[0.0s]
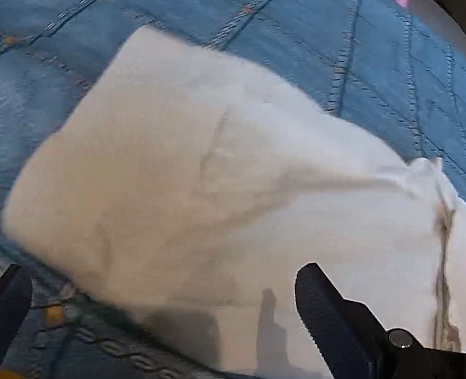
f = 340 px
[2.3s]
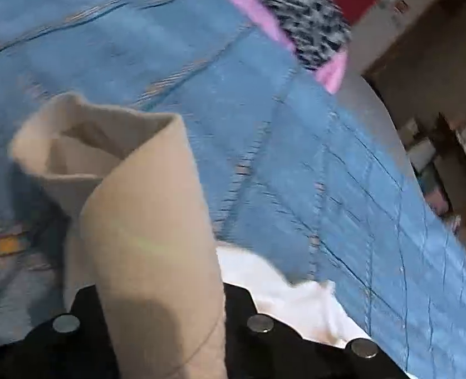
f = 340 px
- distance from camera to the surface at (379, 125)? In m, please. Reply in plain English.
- The surface at (379, 125) appears at a camera distance of 2.106 m.
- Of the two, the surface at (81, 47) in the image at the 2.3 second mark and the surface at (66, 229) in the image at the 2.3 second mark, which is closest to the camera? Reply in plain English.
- Comparing the surface at (81, 47) in the image at the 2.3 second mark with the surface at (66, 229) in the image at the 2.3 second mark, the nearer to the camera is the surface at (66, 229) in the image at the 2.3 second mark.
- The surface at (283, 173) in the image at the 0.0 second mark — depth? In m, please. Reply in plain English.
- The depth of the surface at (283, 173) in the image at the 0.0 second mark is 0.220 m.
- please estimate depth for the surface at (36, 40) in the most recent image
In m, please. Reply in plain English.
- The surface at (36, 40) in the most recent image has a depth from the camera of 0.263 m.
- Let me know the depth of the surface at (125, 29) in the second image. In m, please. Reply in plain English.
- The depth of the surface at (125, 29) in the second image is 0.373 m.
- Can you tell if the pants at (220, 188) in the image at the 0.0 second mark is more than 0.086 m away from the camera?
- Yes.
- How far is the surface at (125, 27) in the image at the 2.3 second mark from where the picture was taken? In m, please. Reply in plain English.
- The scene depth at the surface at (125, 27) in the image at the 2.3 second mark is 0.373 m.
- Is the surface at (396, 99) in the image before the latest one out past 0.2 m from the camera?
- Yes.
